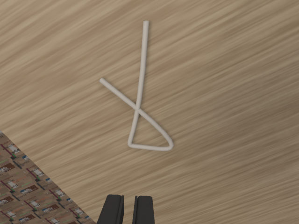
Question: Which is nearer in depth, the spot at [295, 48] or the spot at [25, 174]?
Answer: spot at [295, 48]

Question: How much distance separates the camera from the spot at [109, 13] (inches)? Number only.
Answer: 10

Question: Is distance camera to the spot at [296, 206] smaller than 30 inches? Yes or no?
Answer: yes

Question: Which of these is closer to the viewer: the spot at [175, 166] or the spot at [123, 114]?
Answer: spot at [123, 114]

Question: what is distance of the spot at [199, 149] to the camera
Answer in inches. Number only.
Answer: 14

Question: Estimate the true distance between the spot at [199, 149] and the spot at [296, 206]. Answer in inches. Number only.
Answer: 9

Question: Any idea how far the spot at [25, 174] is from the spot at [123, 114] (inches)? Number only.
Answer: 45

